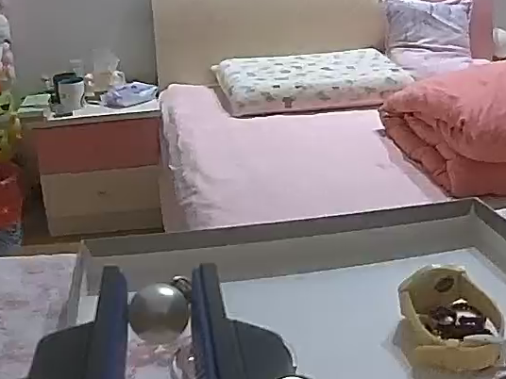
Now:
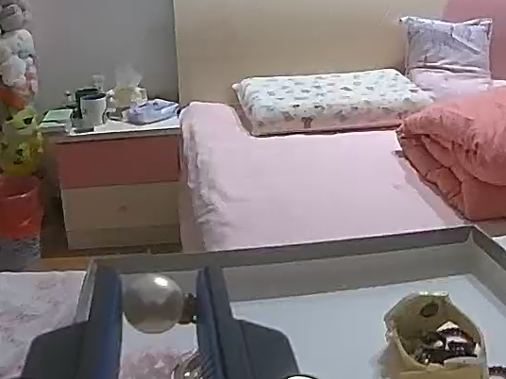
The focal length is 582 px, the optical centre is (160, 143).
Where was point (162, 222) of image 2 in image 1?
[144, 206]
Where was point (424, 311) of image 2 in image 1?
[438, 285]
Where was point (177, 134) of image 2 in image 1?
[156, 117]
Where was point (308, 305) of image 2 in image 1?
[310, 283]
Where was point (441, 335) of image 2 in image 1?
[452, 310]
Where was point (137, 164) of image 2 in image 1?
[117, 148]
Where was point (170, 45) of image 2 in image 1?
[148, 28]
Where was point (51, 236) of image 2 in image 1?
[32, 222]
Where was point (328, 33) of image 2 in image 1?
[307, 13]
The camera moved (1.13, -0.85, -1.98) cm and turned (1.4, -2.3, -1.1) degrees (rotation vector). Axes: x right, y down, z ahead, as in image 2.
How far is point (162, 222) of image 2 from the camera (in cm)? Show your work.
Same point in image 1: (144, 206)
Lens distortion: small
Corrected for the turn = (144, 206) rotated by (-1.4, 2.3, 1.1) degrees = (166, 220)
Disparity in x = 166 - 162 = 4 px, too small to triangulate
Estimated depth ~ 207.5 cm
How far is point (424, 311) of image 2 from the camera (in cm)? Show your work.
Same point in image 1: (438, 285)
Lens distortion: too large to triangulate
Estimated depth ~ 33.9 cm
